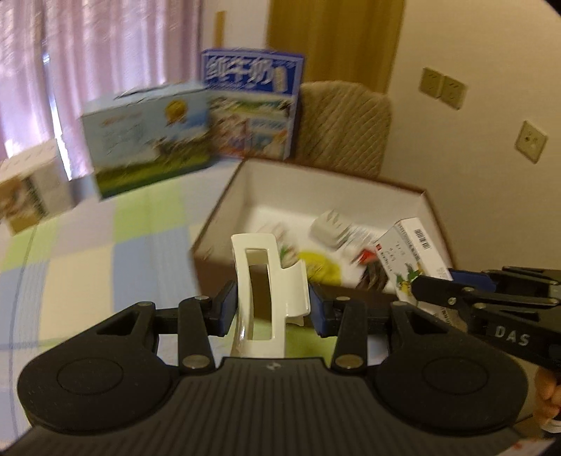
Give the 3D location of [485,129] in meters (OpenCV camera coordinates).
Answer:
(0.619, -0.272, 0.543)

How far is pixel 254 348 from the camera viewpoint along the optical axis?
141mm

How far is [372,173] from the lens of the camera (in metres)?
0.96

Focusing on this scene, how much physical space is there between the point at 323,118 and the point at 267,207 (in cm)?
38.3

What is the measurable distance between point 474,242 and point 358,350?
868mm

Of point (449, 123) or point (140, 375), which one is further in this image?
point (449, 123)

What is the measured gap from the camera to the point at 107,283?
1.155ft

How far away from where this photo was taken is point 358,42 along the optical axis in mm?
648

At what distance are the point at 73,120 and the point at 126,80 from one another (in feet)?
1.21

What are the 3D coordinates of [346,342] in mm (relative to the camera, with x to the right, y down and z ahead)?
(22, 35, 69)

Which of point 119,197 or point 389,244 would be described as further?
point 119,197

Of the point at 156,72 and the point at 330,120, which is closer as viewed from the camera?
the point at 330,120

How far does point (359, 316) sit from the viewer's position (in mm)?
85

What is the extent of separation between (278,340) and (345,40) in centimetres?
81.6

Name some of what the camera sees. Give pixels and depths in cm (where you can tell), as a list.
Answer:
- brown cardboard box (424, 207): 42.2 cm
- checked tablecloth (87, 260): 37.6 cm
- white plug adapter (331, 230): 45.1 cm
- medicine box (413, 256): 18.3 cm
- cream plastic hair clip (266, 281)

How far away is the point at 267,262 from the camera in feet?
0.57

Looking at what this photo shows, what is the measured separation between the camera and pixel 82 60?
33.85 inches

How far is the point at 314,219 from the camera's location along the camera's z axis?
0.51 m
